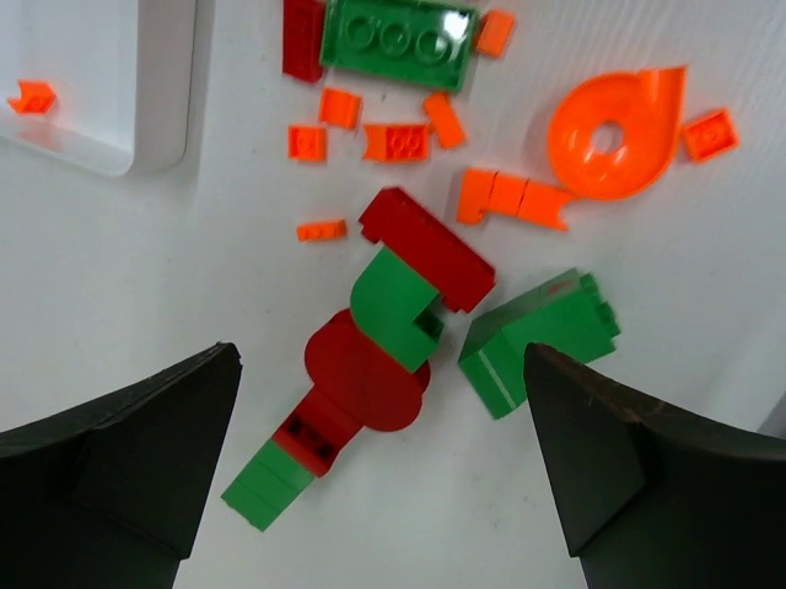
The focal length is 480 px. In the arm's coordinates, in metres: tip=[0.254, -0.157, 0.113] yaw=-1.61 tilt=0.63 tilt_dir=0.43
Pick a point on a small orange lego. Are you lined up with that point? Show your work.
Small orange lego: pixel (710, 135)
Going straight down, the gripper lands at: (431, 289)
Gap right in the image ~ 0.103 m
Gap up in the image ~ 0.064 m
Image right, in the arm's axes = (cos(yaw), sin(yaw)) = (cos(-1.61), sin(-1.61)) = (-0.039, -0.999)
Image up, in the arm's axes = (-sin(yaw), cos(yaw)) = (0.999, -0.039)
Move = gap right * image right + gap up * image up = 0.103 * (-0.039, -0.999) + 0.064 * (0.999, -0.039) = (0.060, -0.105) m
New position = tip + move = (0.254, -0.157) + (0.060, -0.105) = (0.314, -0.262) m
Distance to move = sqrt(0.060**2 + (-0.105)**2) = 0.121 m
Lined up (within 0.02 m)? 0.121 >= 0.02, so no
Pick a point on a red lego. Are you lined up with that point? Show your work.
Red lego: pixel (394, 220)
Going straight down, the gripper lands at: (431, 289)
Gap right in the image ~ -0.017 m
Gap up in the image ~ 0.029 m
Image right, in the arm's axes = (cos(yaw), sin(yaw)) = (cos(-1.61), sin(-1.61)) = (-0.039, -0.999)
Image up, in the arm's axes = (-sin(yaw), cos(yaw)) = (0.999, -0.039)
Move = gap right * image right + gap up * image up = -0.017 * (-0.039, -0.999) + 0.029 * (0.999, -0.039) = (0.030, 0.016) m
New position = tip + move = (0.254, -0.157) + (0.030, 0.016) = (0.284, -0.141) m
Distance to move = sqrt(0.030**2 + 0.016**2) = 0.034 m
Lined up (within 0.02 m)? 0.034 >= 0.02, so no
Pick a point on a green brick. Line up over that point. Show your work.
Green brick: pixel (399, 39)
Going straight down, the gripper lands at: (431, 289)
Gap right in the image ~ -0.021 m
Gap up in the image ~ 0.102 m
Image right, in the arm's axes = (cos(yaw), sin(yaw)) = (cos(-1.61), sin(-1.61)) = (-0.039, -0.999)
Image up, in the arm's axes = (-sin(yaw), cos(yaw)) = (0.999, -0.039)
Move = gap right * image right + gap up * image up = -0.021 * (-0.039, -0.999) + 0.102 * (0.999, -0.039) = (0.103, 0.017) m
New position = tip + move = (0.254, -0.157) + (0.103, 0.017) = (0.357, -0.140) m
Distance to move = sqrt(0.103**2 + 0.017**2) = 0.104 m
Lined up before moving (within 0.02 m)? 0.104 >= 0.02, so no
